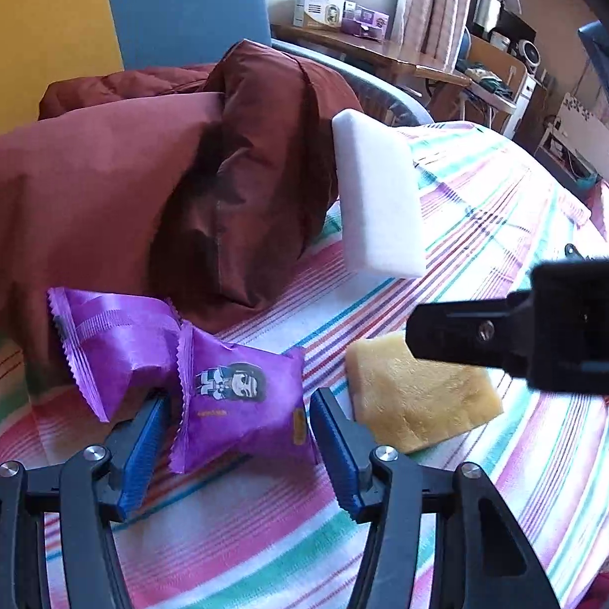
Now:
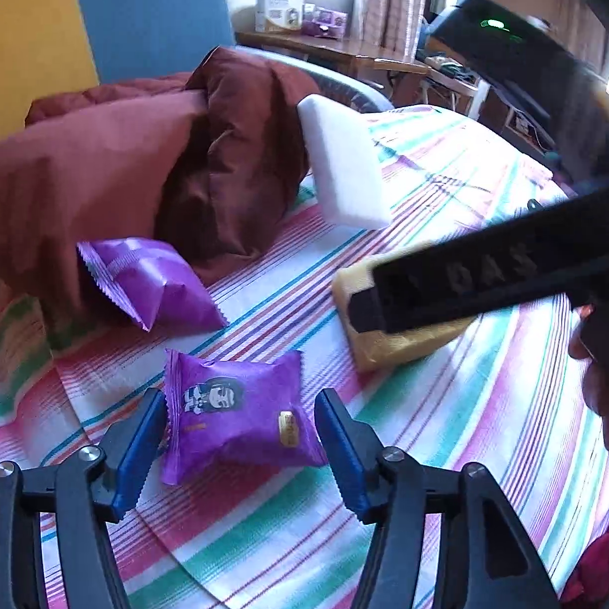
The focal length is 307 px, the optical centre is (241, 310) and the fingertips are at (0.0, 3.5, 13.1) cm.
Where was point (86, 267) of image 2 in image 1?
[54, 323]
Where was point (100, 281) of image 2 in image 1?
[67, 344]
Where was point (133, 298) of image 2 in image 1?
[97, 377]
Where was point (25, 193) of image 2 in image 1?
out of view
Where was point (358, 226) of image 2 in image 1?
[386, 274]
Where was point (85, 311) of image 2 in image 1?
[54, 369]
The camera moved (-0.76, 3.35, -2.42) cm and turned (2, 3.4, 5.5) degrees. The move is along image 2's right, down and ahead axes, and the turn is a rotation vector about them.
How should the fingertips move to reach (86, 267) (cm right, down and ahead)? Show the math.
In image 1: (54, 323)
Lens distortion: too large to triangulate
Depth ≈ 12.0 cm
Right of the camera ≈ -6.7 cm
Down from the camera ≈ -1.8 cm
From the fingertips = (right, down, depth) − fingertips = (-6.7, -1.8, 12.0) − (0.0, 3.5, 13.1) = (-6.7, -5.3, -1.1) cm
If I closed now, would that point be between the fingertips? no
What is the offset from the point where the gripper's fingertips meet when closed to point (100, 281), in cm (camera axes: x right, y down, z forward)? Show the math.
In image 1: (67, 344)
Lens distortion: too large to triangulate
Depth ≈ 11.6 cm
Right of the camera ≈ -5.8 cm
Down from the camera ≈ -1.2 cm
From the fingertips = (right, down, depth) − fingertips = (-5.8, -1.2, 11.6) − (0.0, 3.5, 13.1) = (-5.8, -4.7, -1.5) cm
If I closed now, would that point be between the fingertips? no
